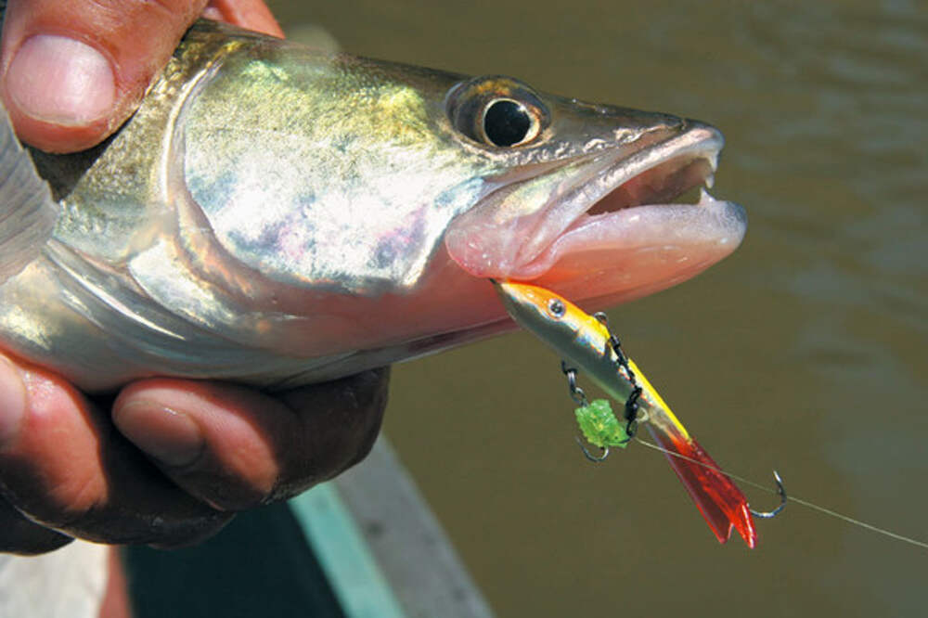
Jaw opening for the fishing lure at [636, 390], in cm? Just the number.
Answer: 1.3
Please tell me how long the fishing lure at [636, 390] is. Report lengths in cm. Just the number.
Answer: 5.9
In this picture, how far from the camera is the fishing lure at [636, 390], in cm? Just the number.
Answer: 21.2
